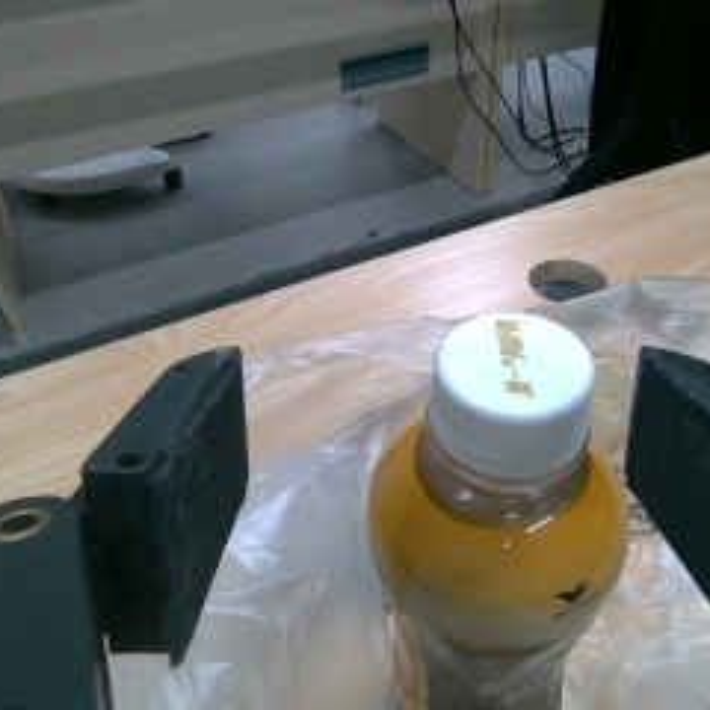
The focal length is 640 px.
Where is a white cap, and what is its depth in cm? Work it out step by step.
Location: (516, 374)
Edge pixels: (502, 478), (520, 313)
Size in the image = sqrt((520 - 502)^2 + (478 - 313)^2) = 166 px
Real size: about 3.2 cm
Depth = focal length * real size / size in the image = 640 * 3.2 / 166 = 12.3 cm
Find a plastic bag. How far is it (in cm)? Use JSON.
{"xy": [288, 646], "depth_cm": 16.5}
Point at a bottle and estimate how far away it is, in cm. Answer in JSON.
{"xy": [498, 501], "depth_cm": 12.2}
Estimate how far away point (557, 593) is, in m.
0.124
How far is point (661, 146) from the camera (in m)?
1.384
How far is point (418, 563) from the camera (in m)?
0.130
